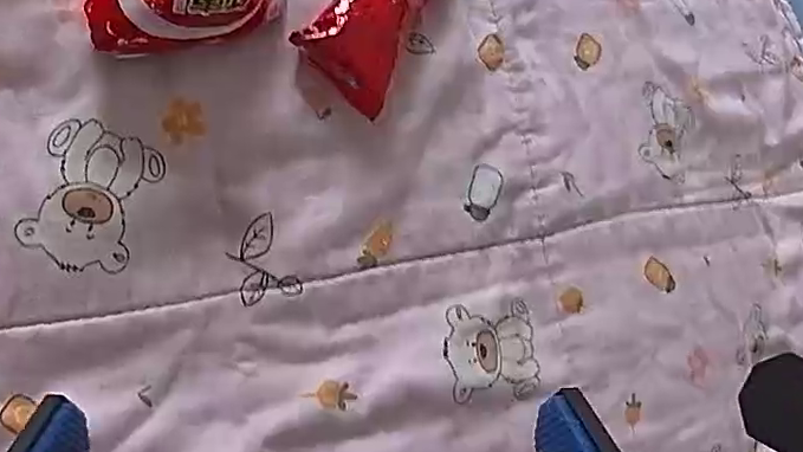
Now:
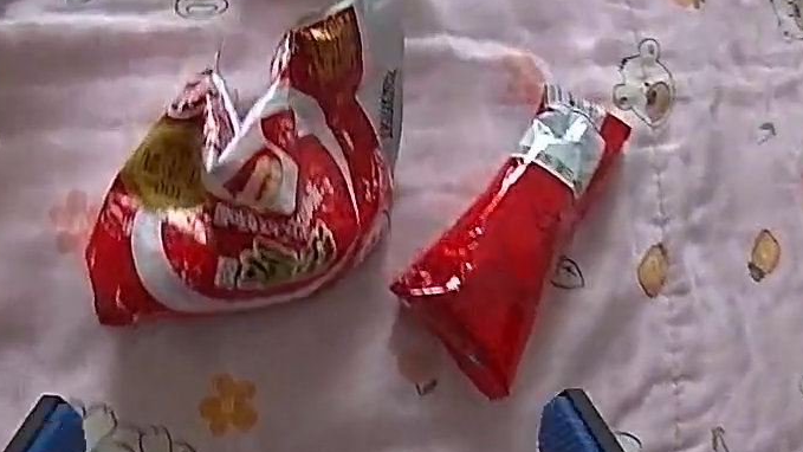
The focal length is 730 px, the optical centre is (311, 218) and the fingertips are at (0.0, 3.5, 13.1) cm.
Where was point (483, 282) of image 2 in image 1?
[353, 29]
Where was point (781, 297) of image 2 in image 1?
[608, 83]
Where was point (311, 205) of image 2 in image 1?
out of view
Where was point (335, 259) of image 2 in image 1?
[250, 5]
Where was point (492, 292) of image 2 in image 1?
[361, 36]
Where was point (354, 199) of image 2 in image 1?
out of view
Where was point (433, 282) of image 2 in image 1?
[319, 31]
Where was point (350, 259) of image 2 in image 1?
[260, 13]
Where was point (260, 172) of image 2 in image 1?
out of view
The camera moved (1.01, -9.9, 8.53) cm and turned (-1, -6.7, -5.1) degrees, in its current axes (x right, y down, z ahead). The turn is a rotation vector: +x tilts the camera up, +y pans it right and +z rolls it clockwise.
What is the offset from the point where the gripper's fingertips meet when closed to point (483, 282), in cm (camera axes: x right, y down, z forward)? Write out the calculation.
Same point in image 1: (353, 29)
Lens distortion: small
Without the rotation = (353, 29) rotated by (1, 6.7, 5.1) degrees = (458, 21)
Shift in y = 21 − 282 = -261 px
Pixels from centre = 21 − 218 = -197 px
Depth = (focal length × move down − pixels from centre × move ahead) ÷ shift = (730 × (-9.9) − (-197) × 8.53) ÷ (-261) = (-7227 − (-1680.41)) ÷ (-261) = -5546.59 ÷ (-261) = 21.3 cm
Right of the camera = (x − centre x) × depth ÷ focal length = (483 − 311) × 21.3 ÷ 730 = 5.0 cm
Down from the camera = (y − centre y) × depth ÷ focal length = (282 − 218) × 21.3 ÷ 730 = 1.9 cm
From the fingertips = (right, down, depth) − fingertips = (5.0, 1.9, 21.3) − (0.0, 3.5, 13.1) = (5.0, -1.6, 8.2) cm
Would closing now pinch that exact spot? no
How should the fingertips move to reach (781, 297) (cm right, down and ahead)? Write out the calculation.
Same point in image 1: (608, 83)
Lens distortion: too large to triangulate
Estimated depth ≈ 26.8 cm
Right of the camera ≈ 20.4 cm
Down from the camera ≈ 3.5 cm
From the fingertips = (right, down, depth) − fingertips = (20.4, 3.5, 26.8) − (0.0, 3.5, 13.1) = (20.4, 0.0, 13.7) cm
Would closing now pinch that exact spot? no
